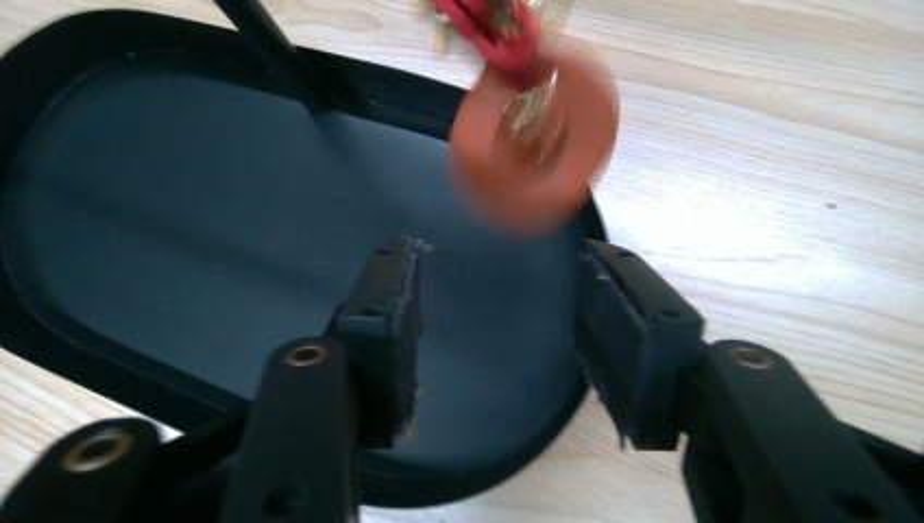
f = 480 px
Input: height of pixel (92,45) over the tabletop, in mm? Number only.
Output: 16
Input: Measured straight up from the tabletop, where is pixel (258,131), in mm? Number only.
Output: 0
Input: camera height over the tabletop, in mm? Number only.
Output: 194
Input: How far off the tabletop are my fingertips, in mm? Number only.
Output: 82
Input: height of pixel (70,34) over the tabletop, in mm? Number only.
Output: 24
